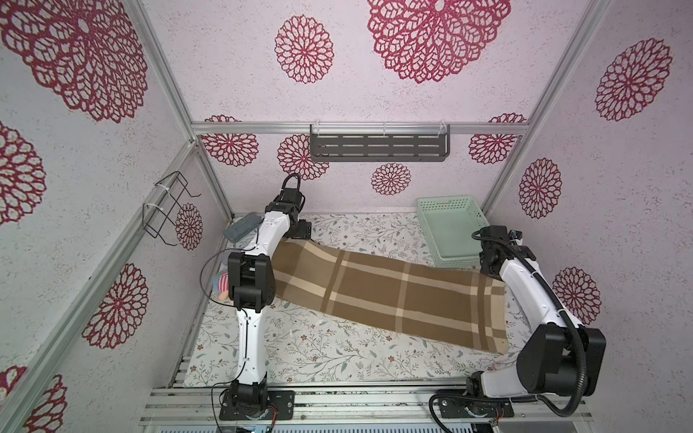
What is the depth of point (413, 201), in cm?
123.0
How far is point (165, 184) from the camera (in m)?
0.798
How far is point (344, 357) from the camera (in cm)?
84.2
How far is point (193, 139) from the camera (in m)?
0.956
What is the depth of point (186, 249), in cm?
95.3
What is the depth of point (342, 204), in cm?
124.2
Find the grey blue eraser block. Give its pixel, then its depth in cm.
(239, 229), 114.7 cm
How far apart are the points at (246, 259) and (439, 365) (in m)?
0.655
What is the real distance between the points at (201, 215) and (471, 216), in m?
1.139
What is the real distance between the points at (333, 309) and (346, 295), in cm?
7.0
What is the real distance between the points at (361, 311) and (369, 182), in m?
0.547
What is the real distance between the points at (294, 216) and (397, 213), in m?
0.611
